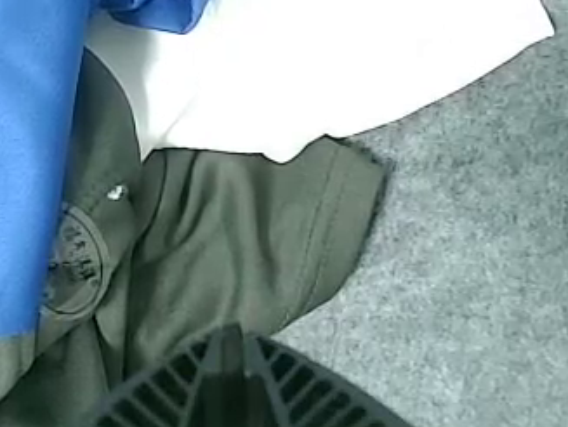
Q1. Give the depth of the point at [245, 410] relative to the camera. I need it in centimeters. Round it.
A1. About 12 cm from the camera.

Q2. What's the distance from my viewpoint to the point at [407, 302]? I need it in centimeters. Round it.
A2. 27 cm, roughly.

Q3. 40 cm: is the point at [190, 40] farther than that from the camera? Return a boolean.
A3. False

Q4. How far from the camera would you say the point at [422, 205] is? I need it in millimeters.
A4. Looks like 266 mm.

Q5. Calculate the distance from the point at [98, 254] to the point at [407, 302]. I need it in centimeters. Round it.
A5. About 10 cm, straight-line.

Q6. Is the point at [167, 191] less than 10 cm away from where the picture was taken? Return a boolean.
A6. False

